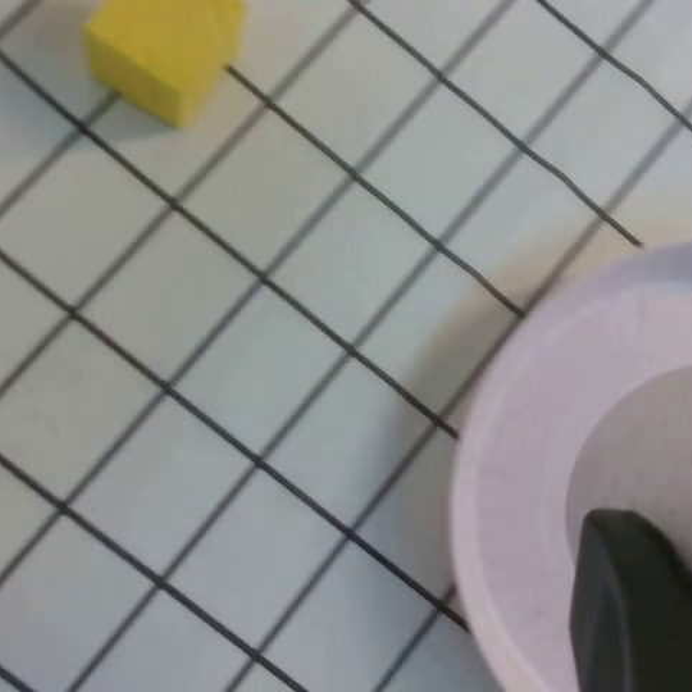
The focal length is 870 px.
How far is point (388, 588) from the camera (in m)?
0.290
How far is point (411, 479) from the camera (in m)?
0.295
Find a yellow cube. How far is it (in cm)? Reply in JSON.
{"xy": [159, 51], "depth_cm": 26.1}
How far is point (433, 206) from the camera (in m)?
0.306
